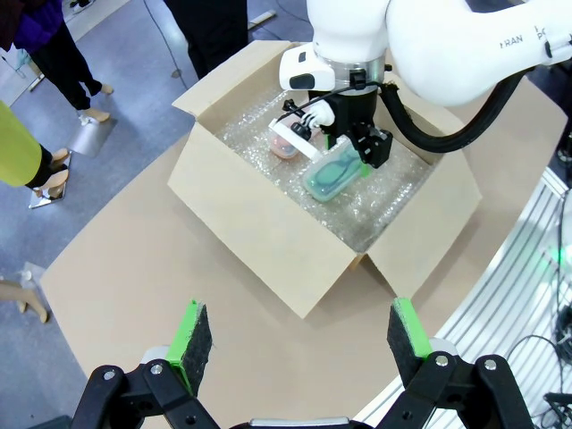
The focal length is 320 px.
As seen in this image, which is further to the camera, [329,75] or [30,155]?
[30,155]

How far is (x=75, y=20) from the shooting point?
2.338 meters

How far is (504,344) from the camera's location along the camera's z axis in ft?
1.848

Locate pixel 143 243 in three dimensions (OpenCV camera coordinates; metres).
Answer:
(-0.263, 0.044, 0.559)

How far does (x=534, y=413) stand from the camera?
1.605 feet

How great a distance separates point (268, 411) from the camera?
1.455ft

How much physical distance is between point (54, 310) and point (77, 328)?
0.247 feet

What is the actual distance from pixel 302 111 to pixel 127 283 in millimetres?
424

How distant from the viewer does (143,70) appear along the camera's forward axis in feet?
6.539

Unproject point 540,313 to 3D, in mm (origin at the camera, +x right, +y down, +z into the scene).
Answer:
(603, 222, 575)

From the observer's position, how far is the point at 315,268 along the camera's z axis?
443 mm

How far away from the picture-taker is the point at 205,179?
520mm

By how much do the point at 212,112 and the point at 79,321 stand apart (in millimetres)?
471

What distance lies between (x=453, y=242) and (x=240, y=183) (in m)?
0.373

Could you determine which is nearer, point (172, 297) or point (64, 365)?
point (172, 297)

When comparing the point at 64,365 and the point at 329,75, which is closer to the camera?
the point at 329,75

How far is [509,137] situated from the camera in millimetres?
571

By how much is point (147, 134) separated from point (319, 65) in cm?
169.8

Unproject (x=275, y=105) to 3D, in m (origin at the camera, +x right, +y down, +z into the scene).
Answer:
(-0.020, -0.228, 0.617)

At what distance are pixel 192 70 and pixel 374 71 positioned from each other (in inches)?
75.33

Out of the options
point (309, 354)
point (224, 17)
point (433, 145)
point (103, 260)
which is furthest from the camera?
point (224, 17)

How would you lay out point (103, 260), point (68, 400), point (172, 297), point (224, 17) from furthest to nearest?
point (68, 400) > point (224, 17) > point (103, 260) > point (172, 297)

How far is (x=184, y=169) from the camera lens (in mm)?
540
